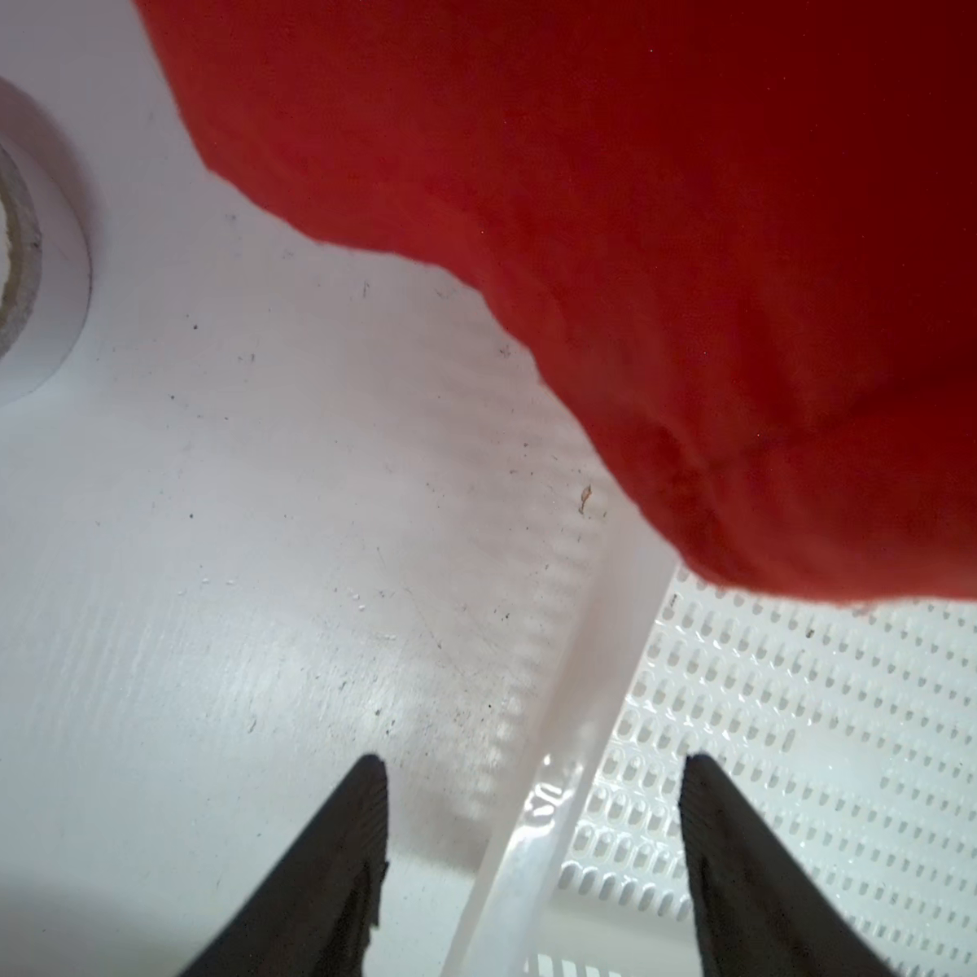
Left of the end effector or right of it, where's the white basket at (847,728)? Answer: Right.
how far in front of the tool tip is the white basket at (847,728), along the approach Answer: Approx. 113mm.
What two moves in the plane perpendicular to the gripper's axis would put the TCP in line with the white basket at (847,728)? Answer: Right by 144mm; down by 120mm.
